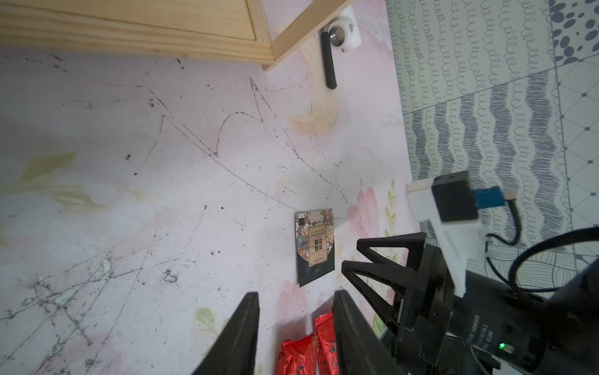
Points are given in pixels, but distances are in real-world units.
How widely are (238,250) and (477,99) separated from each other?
2.008 ft

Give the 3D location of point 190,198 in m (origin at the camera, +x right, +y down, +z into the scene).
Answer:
(-0.102, 0.010, 0.198)

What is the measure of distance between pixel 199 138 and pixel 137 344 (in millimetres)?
167

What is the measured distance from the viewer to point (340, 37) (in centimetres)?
34.6

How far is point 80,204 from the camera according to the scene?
149 mm

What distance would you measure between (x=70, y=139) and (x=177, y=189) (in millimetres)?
76

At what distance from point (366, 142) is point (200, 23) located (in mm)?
324

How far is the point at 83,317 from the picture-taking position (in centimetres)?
14.7

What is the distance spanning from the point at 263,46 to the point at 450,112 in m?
0.528

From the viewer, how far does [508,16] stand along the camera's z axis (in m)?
0.439

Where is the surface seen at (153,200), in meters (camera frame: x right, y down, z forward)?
(-0.124, 0.010, 0.178)

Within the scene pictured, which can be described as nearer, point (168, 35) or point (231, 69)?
point (168, 35)

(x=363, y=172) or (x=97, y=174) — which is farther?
(x=363, y=172)

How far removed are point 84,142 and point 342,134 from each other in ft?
1.049

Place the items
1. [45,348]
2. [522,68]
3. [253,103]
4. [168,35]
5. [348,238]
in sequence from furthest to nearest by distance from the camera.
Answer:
1. [522,68]
2. [348,238]
3. [253,103]
4. [168,35]
5. [45,348]

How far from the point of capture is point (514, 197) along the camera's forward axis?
6.23 inches

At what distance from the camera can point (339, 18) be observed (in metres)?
0.329

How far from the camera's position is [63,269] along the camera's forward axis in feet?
0.466

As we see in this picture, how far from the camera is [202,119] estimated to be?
209 millimetres

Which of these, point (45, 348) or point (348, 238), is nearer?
point (45, 348)

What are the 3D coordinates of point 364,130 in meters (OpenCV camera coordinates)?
(0.126, -0.105, 0.415)

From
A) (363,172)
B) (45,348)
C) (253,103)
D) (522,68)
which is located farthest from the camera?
(522,68)

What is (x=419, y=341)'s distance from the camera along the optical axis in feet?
0.609
